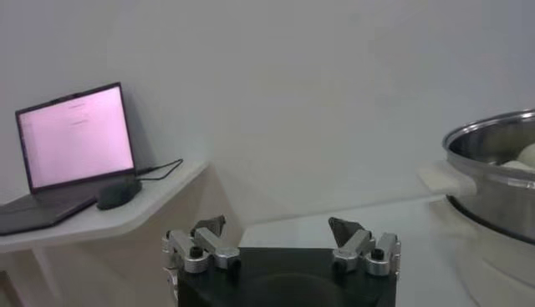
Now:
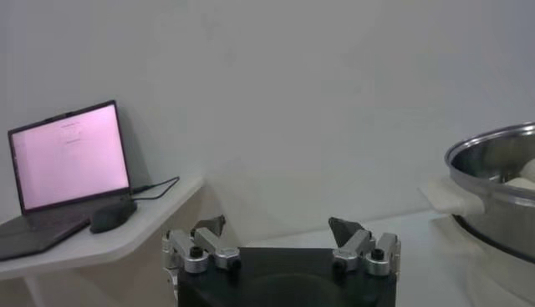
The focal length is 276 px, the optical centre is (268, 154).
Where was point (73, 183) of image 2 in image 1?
[80, 163]
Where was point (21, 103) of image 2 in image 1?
[28, 84]
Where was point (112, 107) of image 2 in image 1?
[117, 89]
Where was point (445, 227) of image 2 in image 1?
[439, 209]
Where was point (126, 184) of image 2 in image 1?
[131, 166]
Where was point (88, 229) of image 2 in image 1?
[95, 206]
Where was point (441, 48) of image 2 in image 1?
[447, 35]
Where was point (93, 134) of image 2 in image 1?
[98, 116]
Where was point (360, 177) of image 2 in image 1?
[361, 162]
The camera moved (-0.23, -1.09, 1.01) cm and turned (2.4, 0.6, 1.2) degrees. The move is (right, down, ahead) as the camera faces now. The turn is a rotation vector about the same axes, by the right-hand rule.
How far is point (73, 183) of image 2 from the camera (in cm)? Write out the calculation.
Match in image 1: (80, 163)
Lens distortion: small
Corrected for the turn = (80, 163) rotated by (-2.4, -0.6, -1.2) degrees = (76, 179)
Parallax in y = 179 - 183 = -4 px, too small to triangulate
Depth ≈ 72.2 cm
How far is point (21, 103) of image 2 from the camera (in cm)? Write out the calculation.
Match in image 1: (28, 84)
Lens distortion: small
Corrected for the turn = (28, 84) rotated by (-2.4, -0.6, -1.2) degrees = (24, 101)
Parallax in x = 24 - 21 = 3 px, too small to triangulate
Depth ≈ 76.1 cm
